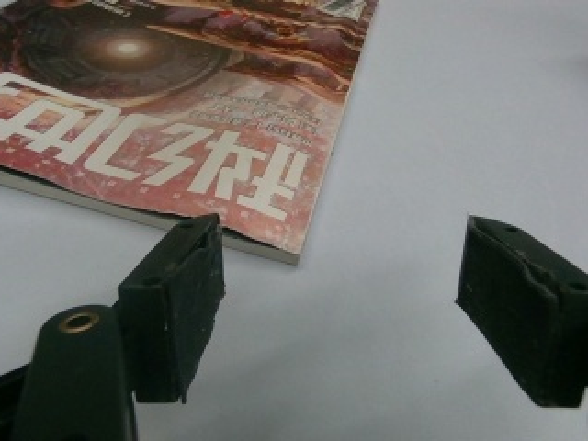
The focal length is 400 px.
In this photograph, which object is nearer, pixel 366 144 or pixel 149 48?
pixel 366 144

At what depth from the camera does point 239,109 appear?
192mm

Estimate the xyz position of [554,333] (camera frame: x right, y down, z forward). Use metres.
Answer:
(0.046, 0.020, 0.069)

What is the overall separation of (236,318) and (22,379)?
0.241 ft

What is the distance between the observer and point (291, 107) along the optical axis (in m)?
0.197

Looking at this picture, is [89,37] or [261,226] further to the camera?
[89,37]

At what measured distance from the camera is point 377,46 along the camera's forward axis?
266 mm

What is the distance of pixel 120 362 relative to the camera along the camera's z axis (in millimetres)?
58

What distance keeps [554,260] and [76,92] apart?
0.199 m

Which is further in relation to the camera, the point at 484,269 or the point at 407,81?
the point at 407,81

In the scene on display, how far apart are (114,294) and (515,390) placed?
0.135m

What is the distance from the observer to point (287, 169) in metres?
0.169

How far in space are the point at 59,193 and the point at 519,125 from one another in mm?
234

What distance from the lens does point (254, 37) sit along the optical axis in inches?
9.41

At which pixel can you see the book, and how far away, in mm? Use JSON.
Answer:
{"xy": [142, 118], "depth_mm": 181}

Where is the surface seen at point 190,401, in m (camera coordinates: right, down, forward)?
(-0.030, 0.052, 0.115)

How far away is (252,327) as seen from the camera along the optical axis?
13.1 centimetres

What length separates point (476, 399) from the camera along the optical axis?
124 mm
